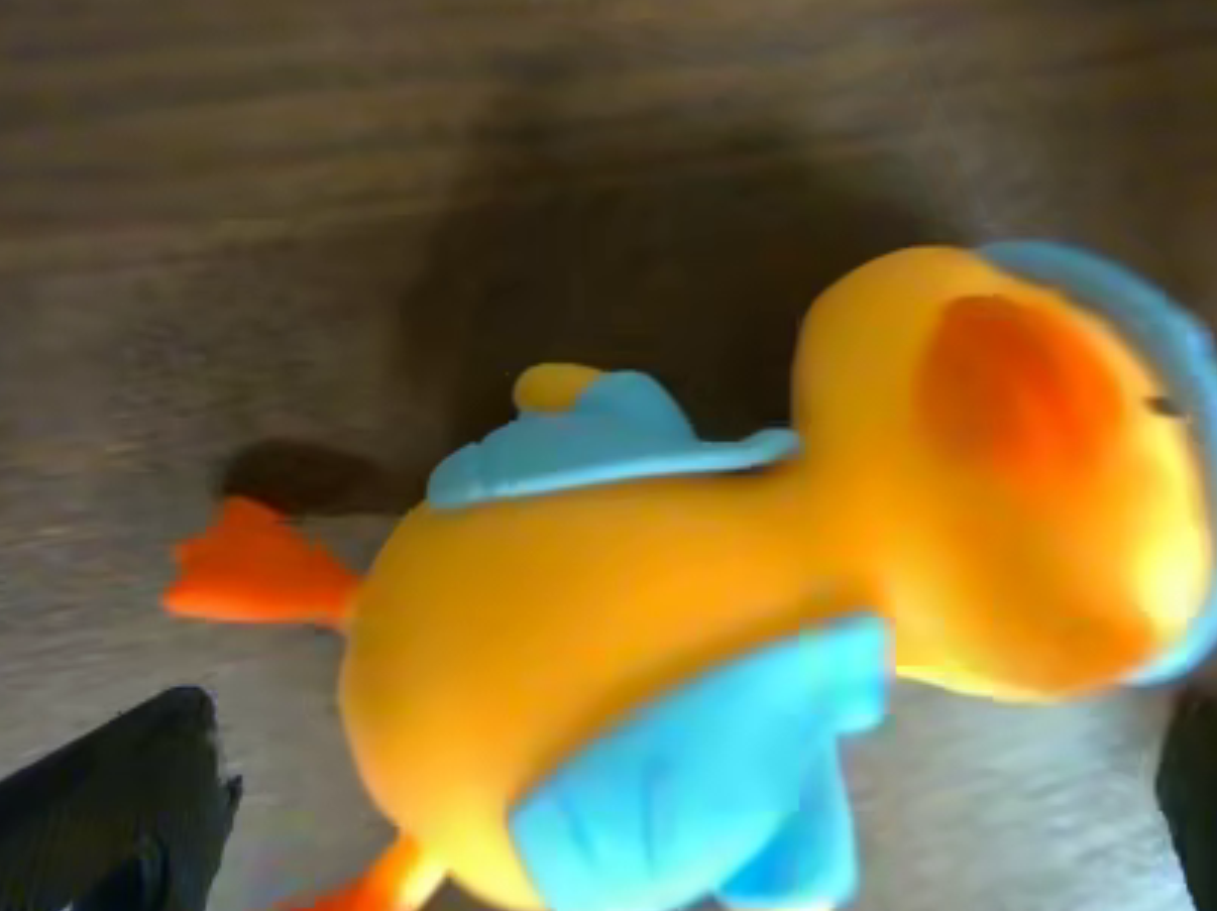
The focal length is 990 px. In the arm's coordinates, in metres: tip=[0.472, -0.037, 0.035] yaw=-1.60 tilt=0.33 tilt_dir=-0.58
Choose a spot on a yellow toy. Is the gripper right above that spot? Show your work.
Yellow toy: pixel (652, 597)
Where the gripper would land: (693, 737)
Error right in the image: about -0.004 m
Error up in the image: about 0.015 m
Image right, in the arm's axes = (cos(yaw), sin(yaw)) = (cos(-1.60), sin(-1.60)) = (-0.029, -1.000)
Image up, in the arm's axes = (-sin(yaw), cos(yaw)) = (1.000, -0.029)
Move = error right * image right + error up * image up = -0.004 * (-0.029, -1.000) + 0.015 * (1.000, -0.029) = (0.015, 0.004) m
Target = tip + move = (0.472, -0.037) + (0.015, 0.004) = (0.487, -0.033) m
Distance to move = sqrt(0.015^2 + 0.004^2) = 0.016 m
Lined up (within 0.02 m)? 0.016 < 0.02, so yes
